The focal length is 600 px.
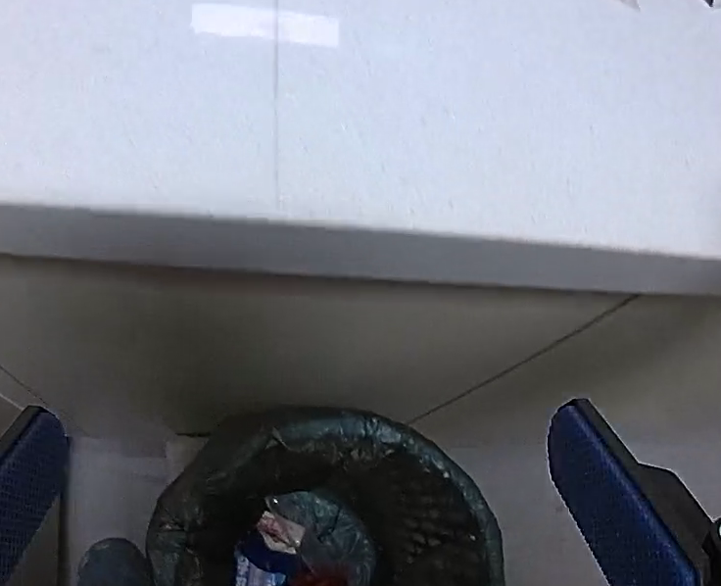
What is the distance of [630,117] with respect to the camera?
0.760 ft

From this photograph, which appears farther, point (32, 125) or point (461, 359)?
point (461, 359)

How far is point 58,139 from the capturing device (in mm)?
165

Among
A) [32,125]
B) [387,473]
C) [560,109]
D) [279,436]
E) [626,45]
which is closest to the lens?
[32,125]

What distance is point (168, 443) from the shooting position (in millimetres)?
705

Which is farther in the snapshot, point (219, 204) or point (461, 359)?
point (461, 359)

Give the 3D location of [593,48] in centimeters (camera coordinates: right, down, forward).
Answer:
(10.7, -10.8, 24.3)

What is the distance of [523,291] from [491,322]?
0.133 ft

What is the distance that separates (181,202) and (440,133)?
0.296ft

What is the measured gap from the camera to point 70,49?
17.7cm

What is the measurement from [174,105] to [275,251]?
0.187 ft

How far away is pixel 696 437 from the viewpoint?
115.1 centimetres

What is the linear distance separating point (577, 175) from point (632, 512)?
15.5cm

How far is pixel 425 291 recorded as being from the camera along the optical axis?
28.5 cm

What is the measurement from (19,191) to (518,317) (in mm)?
263

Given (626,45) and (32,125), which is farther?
(626,45)

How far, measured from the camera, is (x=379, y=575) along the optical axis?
0.619 m

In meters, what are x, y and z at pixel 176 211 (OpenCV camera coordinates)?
(-0.053, -0.023, 0.167)

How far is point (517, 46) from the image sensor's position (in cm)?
22.8

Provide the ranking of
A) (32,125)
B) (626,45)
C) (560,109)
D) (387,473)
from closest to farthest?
1. (32,125)
2. (560,109)
3. (626,45)
4. (387,473)

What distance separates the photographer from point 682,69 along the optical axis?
0.259 metres

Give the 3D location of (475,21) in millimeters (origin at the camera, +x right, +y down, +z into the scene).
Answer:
(49, -111, 229)

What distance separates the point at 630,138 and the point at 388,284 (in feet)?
0.410
